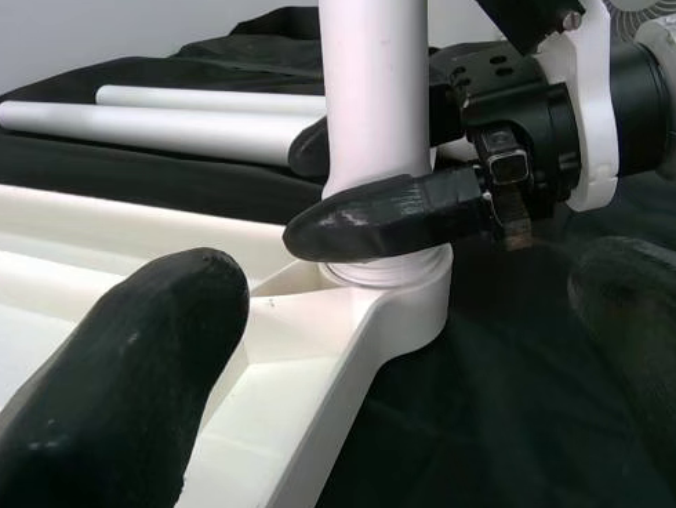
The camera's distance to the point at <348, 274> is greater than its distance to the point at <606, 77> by 53mm.
